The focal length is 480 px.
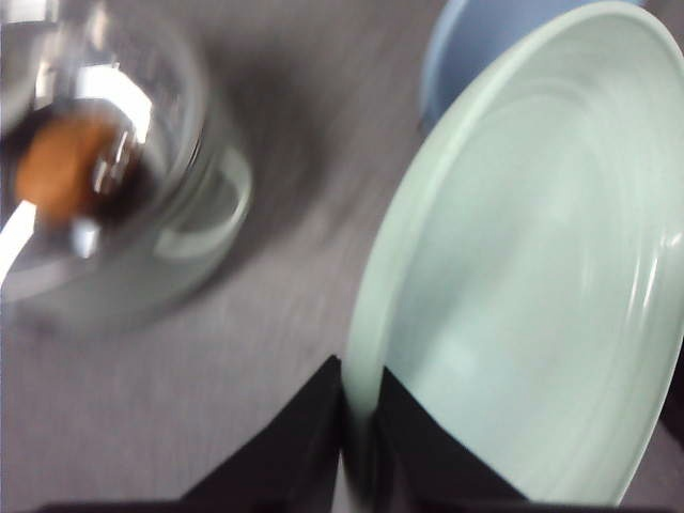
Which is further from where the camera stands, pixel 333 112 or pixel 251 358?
pixel 333 112

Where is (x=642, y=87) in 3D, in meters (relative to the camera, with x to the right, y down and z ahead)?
(0.095, -0.055, 0.158)

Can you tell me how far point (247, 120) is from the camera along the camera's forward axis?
0.446m

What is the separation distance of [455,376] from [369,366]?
64mm

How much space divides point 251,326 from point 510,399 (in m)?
0.257

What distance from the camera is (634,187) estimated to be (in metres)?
0.183

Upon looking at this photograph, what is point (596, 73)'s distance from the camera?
145mm

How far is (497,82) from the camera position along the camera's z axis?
103 mm

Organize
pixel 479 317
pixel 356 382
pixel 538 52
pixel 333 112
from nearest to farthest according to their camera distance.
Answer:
pixel 356 382 < pixel 538 52 < pixel 479 317 < pixel 333 112

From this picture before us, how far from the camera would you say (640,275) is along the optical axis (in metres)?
0.200

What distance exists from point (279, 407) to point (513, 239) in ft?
0.884

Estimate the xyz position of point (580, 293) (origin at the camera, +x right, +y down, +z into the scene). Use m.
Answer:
(0.088, 0.015, 0.187)

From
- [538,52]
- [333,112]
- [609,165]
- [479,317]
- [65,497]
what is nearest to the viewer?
[538,52]

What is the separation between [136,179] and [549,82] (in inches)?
12.83

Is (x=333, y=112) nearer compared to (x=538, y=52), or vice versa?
(x=538, y=52)

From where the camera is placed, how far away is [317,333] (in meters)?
0.388

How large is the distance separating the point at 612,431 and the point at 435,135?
17.3 centimetres

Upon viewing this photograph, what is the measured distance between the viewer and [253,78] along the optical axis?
46.0 centimetres

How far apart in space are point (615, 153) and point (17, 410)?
430 millimetres

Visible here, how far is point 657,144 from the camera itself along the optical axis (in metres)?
0.177

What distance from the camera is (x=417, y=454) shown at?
78 mm

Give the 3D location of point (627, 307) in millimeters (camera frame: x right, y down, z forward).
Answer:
(116, 22, 204)

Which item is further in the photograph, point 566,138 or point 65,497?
point 65,497
